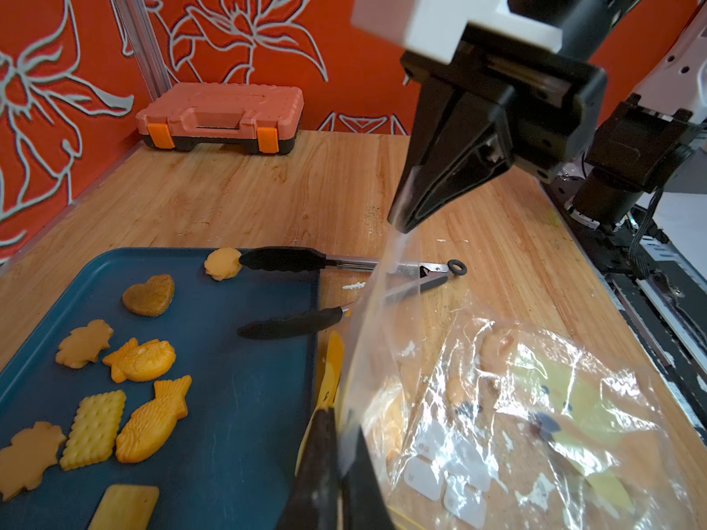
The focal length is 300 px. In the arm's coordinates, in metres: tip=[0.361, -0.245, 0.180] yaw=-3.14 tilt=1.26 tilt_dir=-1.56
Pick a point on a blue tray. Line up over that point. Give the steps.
Blue tray: at (222, 470)
Spot straight below the gripper: (341, 424)
Offset right in the picture ~ -0.091 m
Offset up in the picture ~ 0.020 m (as if seen from straight overhead; perspective puts the point's pixel below the landing spot)
Picture right, in the arm's axes = (cos(yaw), sin(yaw)) = (cos(-3.14), sin(-3.14)) = (-1.000, -0.002)
Picture up, in the arm's axes = (-sin(yaw), cos(yaw)) = (0.002, -1.000)
Move = offset right * picture right + offset up * picture up = -0.091 * (-1.000, -0.002) + 0.020 * (0.002, -1.000) = (0.091, -0.020) m
Target = tip + move = (0.361, -0.245) + (0.091, -0.020) = (0.452, -0.265) m
Length of the move = sqrt(0.091**2 + (-0.020)**2) = 0.093 m
Lined up to begin with (within 0.02 m)? 0.093 >= 0.02, so no
